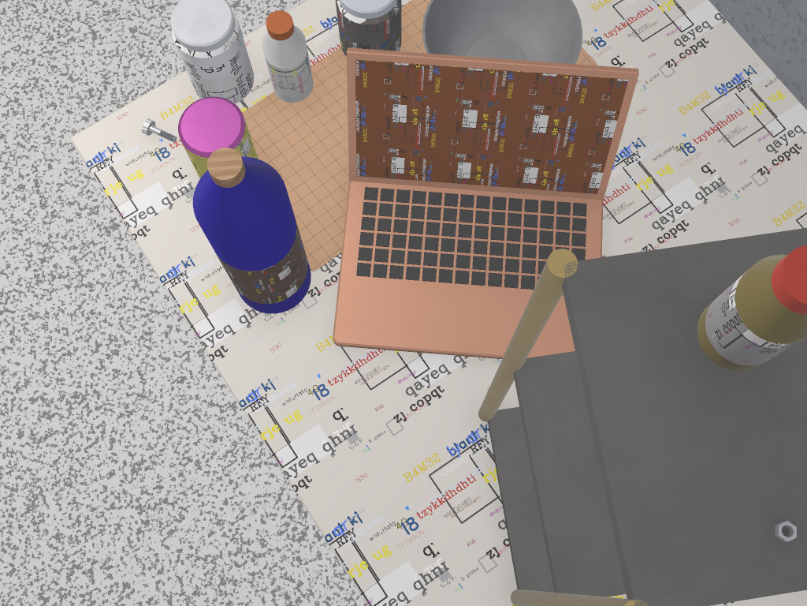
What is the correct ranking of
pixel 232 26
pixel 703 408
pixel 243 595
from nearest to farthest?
pixel 703 408 < pixel 232 26 < pixel 243 595

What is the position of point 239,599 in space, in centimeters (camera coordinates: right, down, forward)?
(-28.4, 51.1, 161.1)

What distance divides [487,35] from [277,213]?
46.7 cm

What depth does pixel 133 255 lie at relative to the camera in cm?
178.9

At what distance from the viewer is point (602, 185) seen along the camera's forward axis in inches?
42.72

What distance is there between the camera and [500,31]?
1176 millimetres

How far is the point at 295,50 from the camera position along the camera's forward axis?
1.06 m

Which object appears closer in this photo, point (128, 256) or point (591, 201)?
point (591, 201)

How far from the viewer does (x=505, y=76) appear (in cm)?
97.4

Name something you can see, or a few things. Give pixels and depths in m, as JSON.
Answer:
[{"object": "bottle", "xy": [287, 57], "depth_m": 1.059}, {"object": "nut", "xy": [790, 528], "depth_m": 0.500}]

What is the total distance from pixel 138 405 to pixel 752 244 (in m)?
1.37

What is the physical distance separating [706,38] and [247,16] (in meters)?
1.07

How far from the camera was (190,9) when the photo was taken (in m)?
1.03

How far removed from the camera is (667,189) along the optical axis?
112.2 cm

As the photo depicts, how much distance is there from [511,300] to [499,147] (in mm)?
174

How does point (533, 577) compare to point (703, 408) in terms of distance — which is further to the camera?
point (533, 577)

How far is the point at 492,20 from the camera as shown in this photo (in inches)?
46.22

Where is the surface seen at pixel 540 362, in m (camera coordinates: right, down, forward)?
(0.116, 0.050, 0.787)
